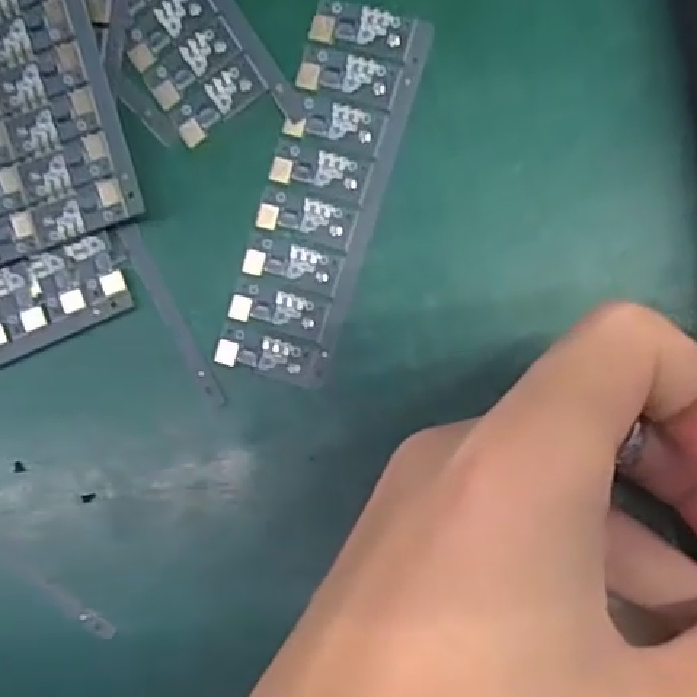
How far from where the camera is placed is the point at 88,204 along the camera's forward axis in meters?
0.22

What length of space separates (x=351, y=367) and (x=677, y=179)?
0.09 metres

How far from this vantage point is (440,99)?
218mm

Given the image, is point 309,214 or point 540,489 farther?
point 309,214

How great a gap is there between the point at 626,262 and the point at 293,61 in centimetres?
10.0

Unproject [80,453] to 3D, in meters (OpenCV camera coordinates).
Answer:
(-0.074, 0.029, 0.221)

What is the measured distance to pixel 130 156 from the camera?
22.1 centimetres

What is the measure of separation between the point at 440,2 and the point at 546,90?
36 millimetres

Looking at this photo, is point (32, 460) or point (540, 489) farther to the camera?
point (32, 460)

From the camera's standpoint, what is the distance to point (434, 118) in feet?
0.71

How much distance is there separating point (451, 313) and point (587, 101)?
0.06 meters

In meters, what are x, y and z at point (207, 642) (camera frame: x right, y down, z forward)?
(-0.038, 0.080, 0.210)

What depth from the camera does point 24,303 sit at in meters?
0.22

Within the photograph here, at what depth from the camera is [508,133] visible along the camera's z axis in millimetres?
216

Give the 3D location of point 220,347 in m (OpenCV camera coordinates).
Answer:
(-0.034, 0.000, 0.216)

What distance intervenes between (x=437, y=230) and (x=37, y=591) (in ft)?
0.48

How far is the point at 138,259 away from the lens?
0.732 ft

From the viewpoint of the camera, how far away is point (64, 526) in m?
0.22

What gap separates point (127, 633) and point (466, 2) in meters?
0.19

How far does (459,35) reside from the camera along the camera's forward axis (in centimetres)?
22.1

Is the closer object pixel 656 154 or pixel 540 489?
pixel 540 489
